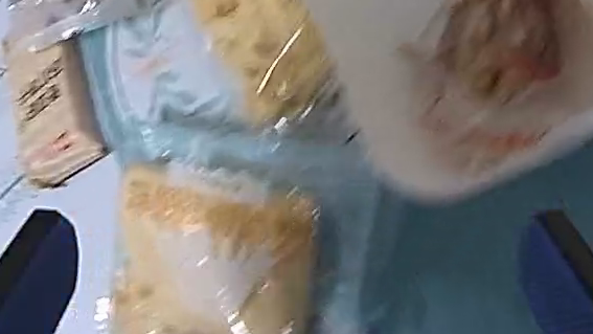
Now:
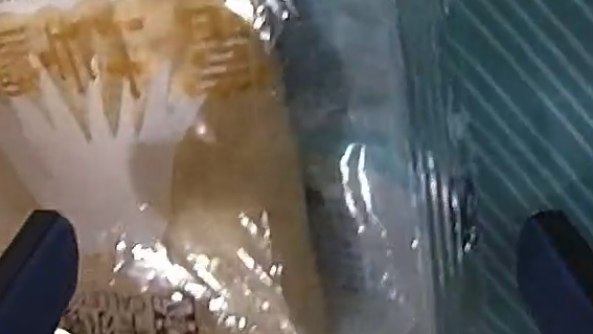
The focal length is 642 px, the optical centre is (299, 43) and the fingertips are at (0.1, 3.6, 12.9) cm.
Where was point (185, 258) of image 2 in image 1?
[243, 327]
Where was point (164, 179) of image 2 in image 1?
[245, 290]
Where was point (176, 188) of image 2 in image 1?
[249, 296]
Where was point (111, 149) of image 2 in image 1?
[226, 267]
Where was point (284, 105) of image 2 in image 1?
[311, 272]
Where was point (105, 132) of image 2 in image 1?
[225, 259]
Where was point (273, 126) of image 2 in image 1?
[304, 280]
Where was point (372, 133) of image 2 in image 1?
[345, 295]
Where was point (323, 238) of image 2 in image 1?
out of view
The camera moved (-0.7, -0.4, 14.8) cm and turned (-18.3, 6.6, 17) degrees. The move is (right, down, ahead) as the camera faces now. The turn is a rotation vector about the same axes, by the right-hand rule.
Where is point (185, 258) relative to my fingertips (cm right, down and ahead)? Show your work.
Match in image 1: (243, 327)
Lens distortion: too large to triangulate
Depth by eye: about 12.4 cm
Right of the camera: about -2.3 cm
Down from the camera: about 4.4 cm
Offset = (right, down, depth) - fingertips = (-2.3, 4.4, 12.4) - (0.1, 3.6, 12.9) = (-2.4, 0.8, -0.5) cm
Is that point where the fingertips would close? maybe
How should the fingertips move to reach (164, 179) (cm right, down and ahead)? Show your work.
Match in image 1: (245, 290)
Lens distortion: too large to triangulate
Depth by eye: about 12.1 cm
Right of the camera = (x - centre x) * depth / focal length = (164 - 299) * 12.1 / 642 = -2.5 cm
Down from the camera = (y - centre y) * depth / focal length = (179 - 43) * 12.1 / 642 = 2.6 cm
Offset = (right, down, depth) - fingertips = (-2.5, 2.6, 12.1) - (0.1, 3.6, 12.9) = (-2.6, -1.0, -0.8) cm
Is that point where the fingertips would close? maybe
